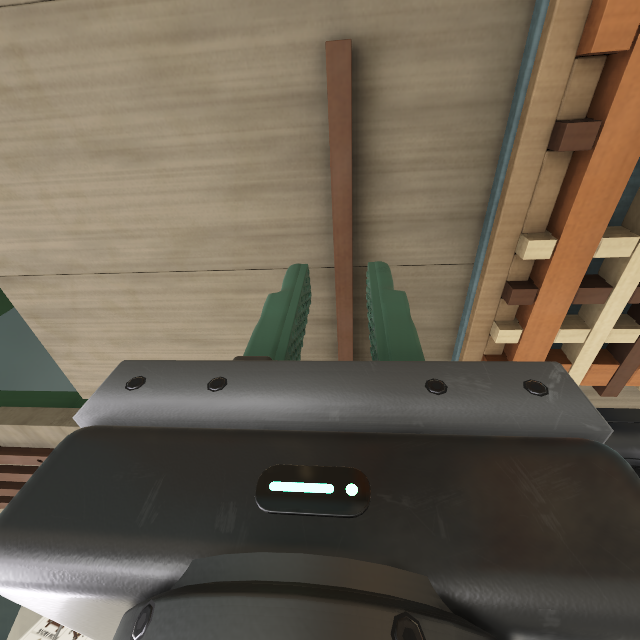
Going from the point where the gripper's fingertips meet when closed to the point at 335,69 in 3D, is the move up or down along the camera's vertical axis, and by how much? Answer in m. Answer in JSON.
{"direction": "up", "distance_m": 0.098}

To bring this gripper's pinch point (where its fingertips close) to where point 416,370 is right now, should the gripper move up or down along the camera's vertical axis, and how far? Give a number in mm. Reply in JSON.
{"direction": "down", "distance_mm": 33}

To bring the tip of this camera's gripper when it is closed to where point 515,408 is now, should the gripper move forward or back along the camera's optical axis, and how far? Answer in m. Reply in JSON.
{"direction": "back", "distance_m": 0.099}

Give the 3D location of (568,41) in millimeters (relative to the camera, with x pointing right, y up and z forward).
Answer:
(109, 122, 138)

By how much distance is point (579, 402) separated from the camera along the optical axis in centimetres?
6.4

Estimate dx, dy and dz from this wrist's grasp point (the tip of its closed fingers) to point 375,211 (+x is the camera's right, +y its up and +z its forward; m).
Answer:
(0.026, 0.050, 0.041)

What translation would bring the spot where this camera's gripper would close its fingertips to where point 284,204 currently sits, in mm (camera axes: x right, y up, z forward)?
(-33, 55, 43)

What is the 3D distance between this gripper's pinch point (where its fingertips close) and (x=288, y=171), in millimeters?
83

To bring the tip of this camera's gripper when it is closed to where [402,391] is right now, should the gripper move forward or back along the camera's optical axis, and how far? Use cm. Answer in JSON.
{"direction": "back", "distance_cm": 9.3}

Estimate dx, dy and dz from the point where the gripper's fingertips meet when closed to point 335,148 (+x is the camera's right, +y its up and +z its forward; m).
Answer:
(-0.001, 0.071, 0.006)

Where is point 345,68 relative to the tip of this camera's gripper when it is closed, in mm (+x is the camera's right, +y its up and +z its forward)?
(3, 99, -13)

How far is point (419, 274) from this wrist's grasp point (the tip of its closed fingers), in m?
0.091

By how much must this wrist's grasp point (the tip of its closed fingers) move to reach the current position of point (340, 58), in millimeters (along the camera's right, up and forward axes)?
(0, 102, -15)

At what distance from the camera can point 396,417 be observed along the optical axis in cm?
6.4

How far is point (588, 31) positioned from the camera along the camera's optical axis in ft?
0.437

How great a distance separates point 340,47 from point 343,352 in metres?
0.186

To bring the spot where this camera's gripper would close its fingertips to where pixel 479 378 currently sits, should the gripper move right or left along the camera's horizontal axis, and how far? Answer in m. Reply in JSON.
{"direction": "right", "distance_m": 0.026}

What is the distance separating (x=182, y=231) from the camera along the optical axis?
0.222 metres
